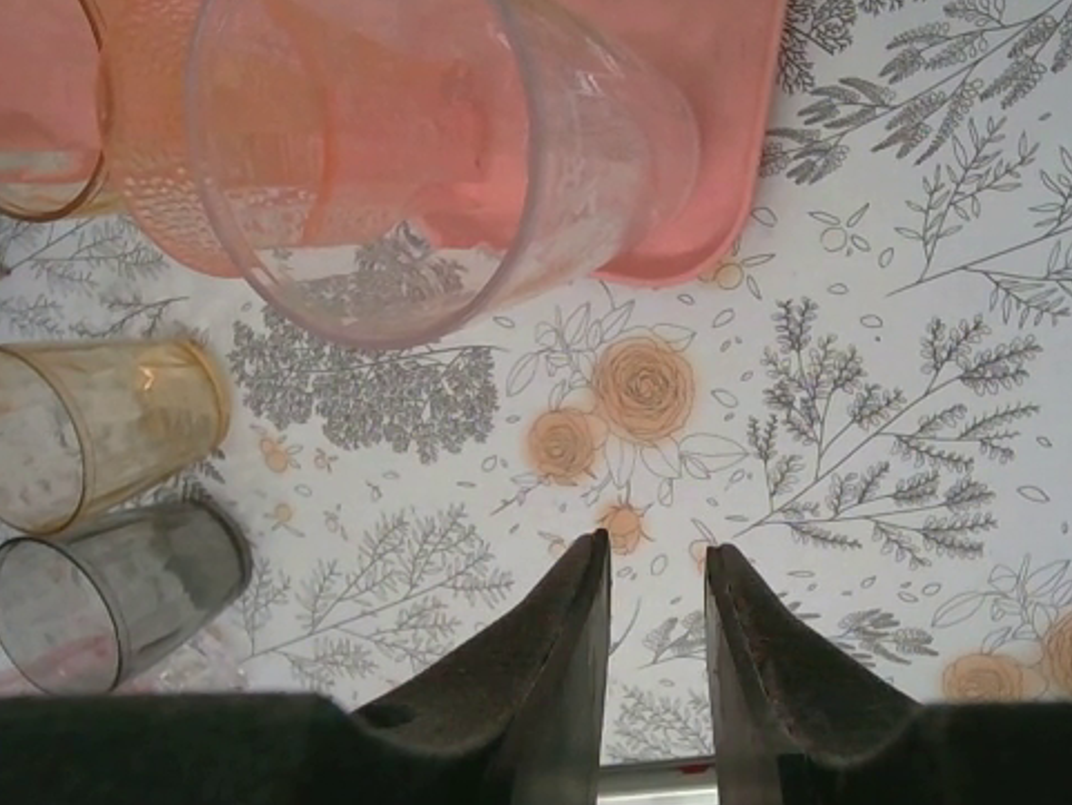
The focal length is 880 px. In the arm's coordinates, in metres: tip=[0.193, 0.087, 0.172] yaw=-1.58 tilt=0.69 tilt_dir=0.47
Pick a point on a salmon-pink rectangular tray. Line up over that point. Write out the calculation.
Salmon-pink rectangular tray: at (709, 32)
Going straight down, the gripper lands at: (834, 385)
Offset right in the image ≈ -0.043 m
Offset up in the image ≈ 0.112 m
Image right, in the arm's axes = (cos(yaw), sin(yaw)) = (cos(-1.58), sin(-1.58)) = (-0.009, -1.000)
Image up, in the arm's axes = (-sin(yaw), cos(yaw)) = (1.000, -0.009)
Move = offset right × image right + offset up × image up = -0.043 × (-0.009, -1.000) + 0.112 × (1.000, -0.009) = (0.112, 0.042) m
Target = tip + move = (0.193, 0.087) + (0.112, 0.042) = (0.305, 0.129) m
Distance to move = √(0.112² + 0.042²) = 0.120 m
Already lined up (within 0.02 m)? 0.120 ≥ 0.02, so no
